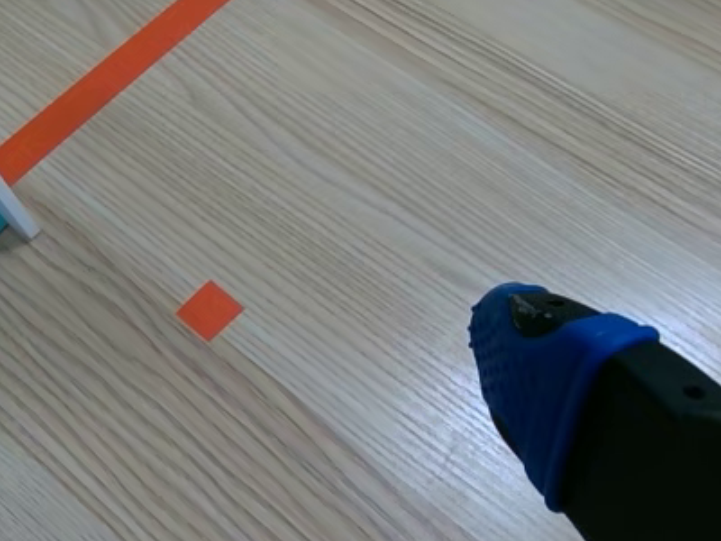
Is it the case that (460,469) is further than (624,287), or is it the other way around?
(624,287)

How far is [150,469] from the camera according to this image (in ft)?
0.825

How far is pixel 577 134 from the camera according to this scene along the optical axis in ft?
1.114

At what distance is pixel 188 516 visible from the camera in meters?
0.246

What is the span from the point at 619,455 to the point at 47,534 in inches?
8.51

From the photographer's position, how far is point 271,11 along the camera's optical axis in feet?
1.169

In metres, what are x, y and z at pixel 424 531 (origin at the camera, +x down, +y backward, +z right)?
(0.093, -0.253, 0.023)

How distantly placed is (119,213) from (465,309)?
0.498ft

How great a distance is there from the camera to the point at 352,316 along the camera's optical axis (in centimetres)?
28.7

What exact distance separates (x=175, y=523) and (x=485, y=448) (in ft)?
0.386

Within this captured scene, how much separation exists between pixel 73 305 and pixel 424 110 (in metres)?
0.181

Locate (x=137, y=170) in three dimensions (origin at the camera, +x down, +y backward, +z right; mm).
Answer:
(-45, -307, -99)

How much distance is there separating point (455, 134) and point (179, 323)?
0.502ft

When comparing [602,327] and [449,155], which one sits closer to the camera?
[602,327]

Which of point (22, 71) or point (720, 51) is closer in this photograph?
point (22, 71)

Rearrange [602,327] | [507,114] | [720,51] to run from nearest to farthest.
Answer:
1. [602,327]
2. [507,114]
3. [720,51]

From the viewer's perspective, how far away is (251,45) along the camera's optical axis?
345mm

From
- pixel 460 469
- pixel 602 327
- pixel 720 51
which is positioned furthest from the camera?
pixel 720 51

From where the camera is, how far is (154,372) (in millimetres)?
268

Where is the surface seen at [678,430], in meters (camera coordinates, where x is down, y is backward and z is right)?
(0.018, -0.081, 0.035)

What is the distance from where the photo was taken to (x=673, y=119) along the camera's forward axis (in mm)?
349

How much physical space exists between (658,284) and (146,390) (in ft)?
0.706

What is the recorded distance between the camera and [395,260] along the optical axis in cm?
30.0
